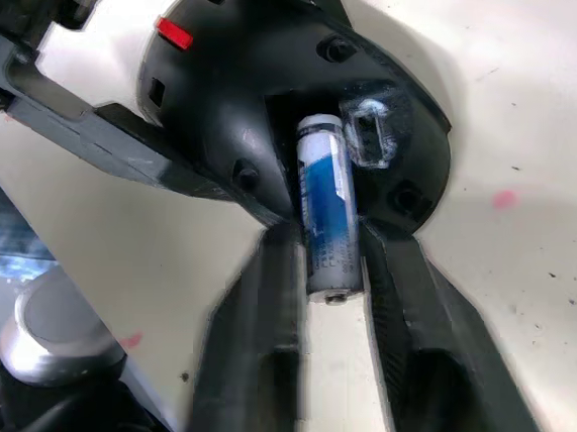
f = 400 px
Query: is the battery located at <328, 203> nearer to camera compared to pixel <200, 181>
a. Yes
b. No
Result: a. Yes
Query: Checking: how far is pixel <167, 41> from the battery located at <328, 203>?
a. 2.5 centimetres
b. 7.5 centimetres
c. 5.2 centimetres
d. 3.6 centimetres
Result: b. 7.5 centimetres
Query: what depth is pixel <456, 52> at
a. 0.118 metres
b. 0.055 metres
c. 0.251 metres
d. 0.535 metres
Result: a. 0.118 metres
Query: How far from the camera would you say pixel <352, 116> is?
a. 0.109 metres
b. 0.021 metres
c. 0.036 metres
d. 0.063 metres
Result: a. 0.109 metres
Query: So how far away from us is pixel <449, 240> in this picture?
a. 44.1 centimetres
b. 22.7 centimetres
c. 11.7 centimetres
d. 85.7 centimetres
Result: c. 11.7 centimetres
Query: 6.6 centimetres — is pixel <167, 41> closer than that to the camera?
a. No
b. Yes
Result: a. No
